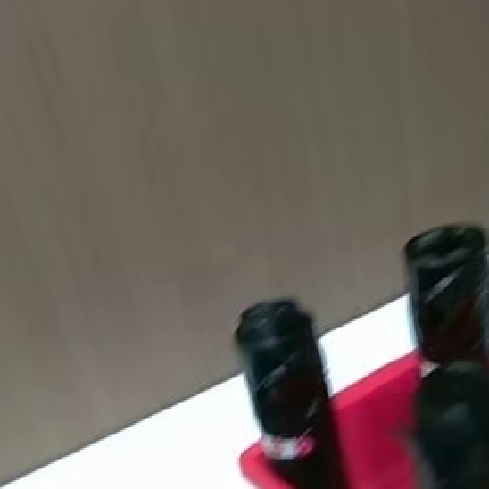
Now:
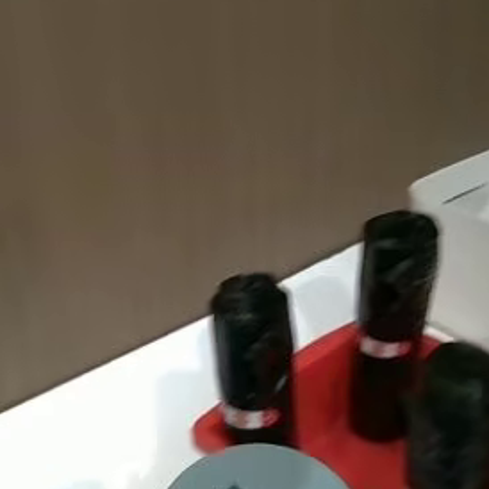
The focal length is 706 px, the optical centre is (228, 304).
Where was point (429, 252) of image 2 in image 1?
[476, 267]
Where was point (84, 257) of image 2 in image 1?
[166, 292]
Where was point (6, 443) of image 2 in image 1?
[96, 471]
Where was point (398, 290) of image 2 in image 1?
[443, 310]
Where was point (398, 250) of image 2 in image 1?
[440, 267]
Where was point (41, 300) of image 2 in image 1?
[127, 335]
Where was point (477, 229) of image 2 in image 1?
out of view
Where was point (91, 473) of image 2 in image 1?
out of view
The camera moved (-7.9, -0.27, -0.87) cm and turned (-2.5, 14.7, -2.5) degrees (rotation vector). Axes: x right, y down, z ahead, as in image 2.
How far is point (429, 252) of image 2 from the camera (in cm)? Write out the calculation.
Match in image 1: (476, 267)
Lens distortion: small
With the camera's turn undone = (476, 267) rotated by (2.5, -14.7, 2.5) degrees = (288, 245)
Shift in x = 288 - 429 = -141 px
Pixels from centre = 288 - 228 = 60 px
Depth = (focal length * move right - pixels from centre * move ahead) / shift = (706 * (-7.9) - 60 * (-0.87)) / (-141) = (-5577.4 - (-52.2)) / (-141) = -5525.2 / (-141) = 39.2 cm
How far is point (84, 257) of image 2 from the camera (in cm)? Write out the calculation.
Match in image 1: (166, 292)
Lens distortion: small
With the camera's turn undone = (166, 292) rotated by (2.5, -14.7, 2.5) degrees = (-24, 252)
Shift in x = -24 - 84 = -108 px
Pixels from centre = -24 - 228 = -252 px
Depth = (focal length * move right - pixels from centre * move ahead) / shift = (706 * (-7.9) - (-252) * (-0.87)) / (-108) = (-5577.4 - 219.24) / (-108) = -5796.64 / (-108) = 53.7 cm
